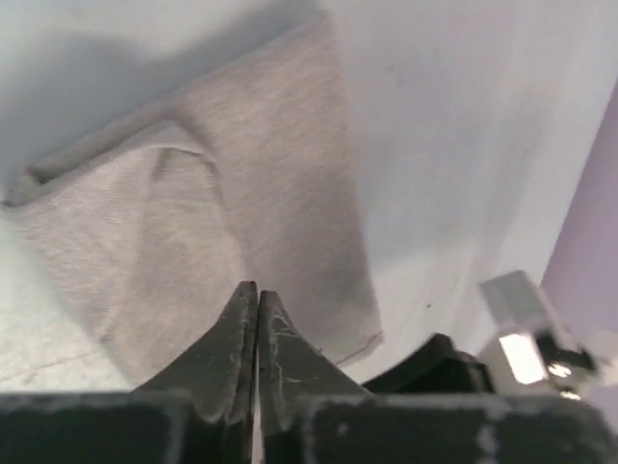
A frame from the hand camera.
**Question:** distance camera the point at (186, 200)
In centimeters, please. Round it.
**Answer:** Around 22 cm.

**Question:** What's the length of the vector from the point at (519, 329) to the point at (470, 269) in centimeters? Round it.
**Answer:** They're about 32 cm apart.

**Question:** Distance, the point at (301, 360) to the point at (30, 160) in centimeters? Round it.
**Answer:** My estimate is 14 cm.

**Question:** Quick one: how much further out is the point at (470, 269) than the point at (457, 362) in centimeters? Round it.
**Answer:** The point at (470, 269) is farther by 26 cm.

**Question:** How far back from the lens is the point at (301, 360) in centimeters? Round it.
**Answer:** About 9 cm.

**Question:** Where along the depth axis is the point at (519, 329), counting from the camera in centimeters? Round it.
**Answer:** About 24 cm from the camera.

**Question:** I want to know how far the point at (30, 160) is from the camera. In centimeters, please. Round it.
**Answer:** Approximately 17 cm.

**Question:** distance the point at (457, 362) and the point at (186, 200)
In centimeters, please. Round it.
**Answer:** approx 17 cm

